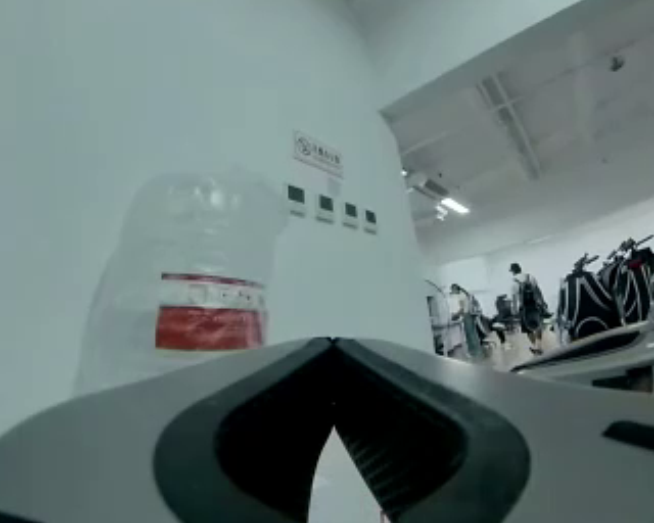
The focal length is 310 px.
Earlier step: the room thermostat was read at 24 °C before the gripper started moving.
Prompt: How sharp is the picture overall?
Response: Rather soft and slightly blurry

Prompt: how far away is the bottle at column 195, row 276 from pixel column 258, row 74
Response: Close to 848 millimetres.

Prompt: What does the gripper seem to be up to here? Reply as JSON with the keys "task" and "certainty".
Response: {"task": "possibly approaching or handling a large clear plastic container", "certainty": "low"}

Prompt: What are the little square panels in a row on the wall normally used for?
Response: Probably controlling lights or air conditioning

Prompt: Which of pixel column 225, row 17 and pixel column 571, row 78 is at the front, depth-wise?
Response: That's pixel column 225, row 17.

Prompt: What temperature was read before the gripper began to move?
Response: The thermostat was read at 24 °C.

